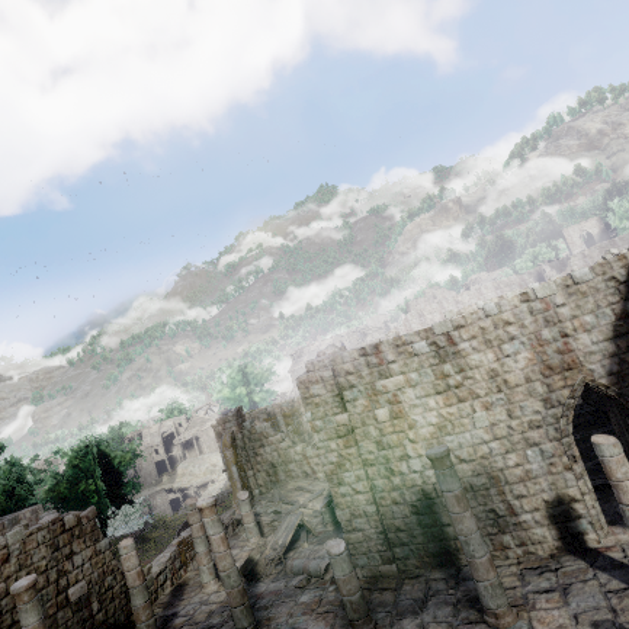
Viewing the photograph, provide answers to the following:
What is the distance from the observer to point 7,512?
3449 cm

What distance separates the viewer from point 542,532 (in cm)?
1385

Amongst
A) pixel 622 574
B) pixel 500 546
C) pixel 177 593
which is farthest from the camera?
pixel 177 593

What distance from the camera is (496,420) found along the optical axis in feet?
46.4

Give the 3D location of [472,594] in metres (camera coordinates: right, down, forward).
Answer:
(4.04, 7.25, 12.93)

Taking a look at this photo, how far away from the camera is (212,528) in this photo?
13770 millimetres

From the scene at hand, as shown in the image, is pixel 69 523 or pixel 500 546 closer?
pixel 500 546

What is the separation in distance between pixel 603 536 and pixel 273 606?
9781 millimetres

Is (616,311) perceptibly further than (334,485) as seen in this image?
No

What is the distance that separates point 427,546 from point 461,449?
10.5ft

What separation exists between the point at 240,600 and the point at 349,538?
3.75 meters

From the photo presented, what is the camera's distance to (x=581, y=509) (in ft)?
44.4

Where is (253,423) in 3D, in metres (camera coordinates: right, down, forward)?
(-3.71, 6.39, 27.69)

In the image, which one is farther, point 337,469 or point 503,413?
point 337,469

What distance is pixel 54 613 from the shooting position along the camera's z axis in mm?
14770

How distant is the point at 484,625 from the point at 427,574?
3.07m

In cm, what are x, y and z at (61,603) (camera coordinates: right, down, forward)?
(-820, 929, 1508)

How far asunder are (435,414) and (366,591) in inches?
220

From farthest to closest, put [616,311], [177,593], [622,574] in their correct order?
[177,593] > [616,311] > [622,574]

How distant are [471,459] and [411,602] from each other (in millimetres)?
4154

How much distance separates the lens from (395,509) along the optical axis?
15.1 metres

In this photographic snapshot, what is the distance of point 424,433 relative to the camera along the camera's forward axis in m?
14.8

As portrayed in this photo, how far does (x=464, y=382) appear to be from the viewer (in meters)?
14.4
